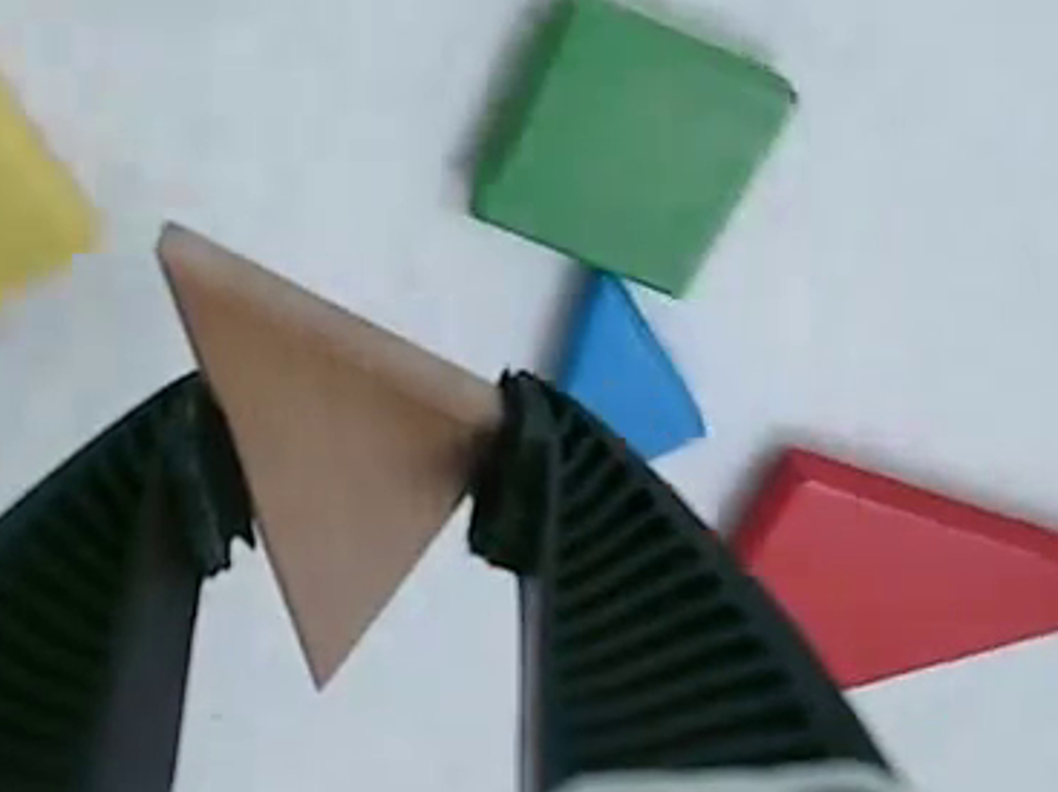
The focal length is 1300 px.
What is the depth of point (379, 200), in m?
0.20
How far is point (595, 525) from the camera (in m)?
0.11
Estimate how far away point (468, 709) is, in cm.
24.2
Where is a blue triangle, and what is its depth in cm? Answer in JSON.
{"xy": [621, 375], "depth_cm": 20.3}
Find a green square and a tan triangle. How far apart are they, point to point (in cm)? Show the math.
Green square: at (632, 131), depth: about 18.3 cm
Tan triangle: at (321, 462), depth: about 12.7 cm
Difference across the image: about 5.6 cm
Depth difference = 18.3 - 12.7 = 5.6 cm
Straight-line distance = sqrt(difference across the image^2 + depth difference^2) = sqrt(5.6^2 + 5.6^2) = 7.9 cm
